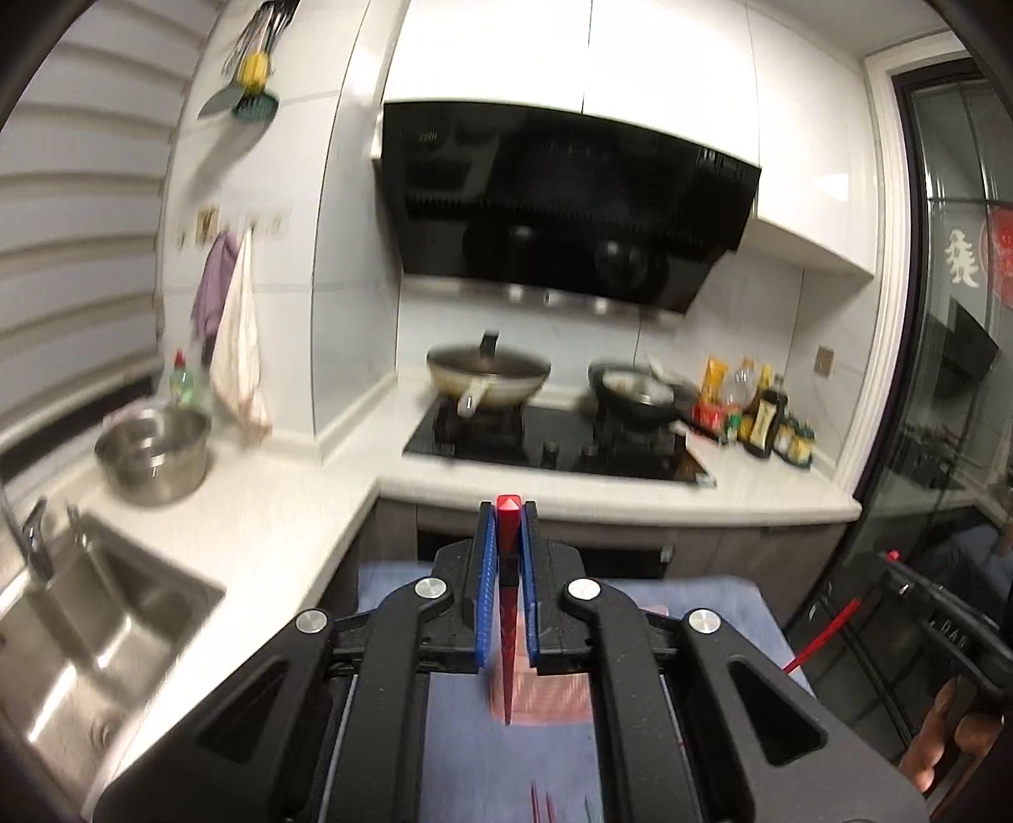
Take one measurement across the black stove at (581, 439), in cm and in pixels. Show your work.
True size ≈ 70.8 cm
Edge pixels: (420, 423), (688, 451)
Size in pixels = √((688 - 420)² + (451 - 423)²) = 269 px
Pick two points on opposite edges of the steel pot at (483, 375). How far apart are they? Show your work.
True size ≈ 17.1 cm
Edge pixels: (481, 341), (502, 406)
Size in pixels = √((502 - 481)² + (406 - 341)²) = 68 px
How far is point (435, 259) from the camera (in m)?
1.045
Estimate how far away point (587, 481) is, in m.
0.822
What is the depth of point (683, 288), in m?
1.032
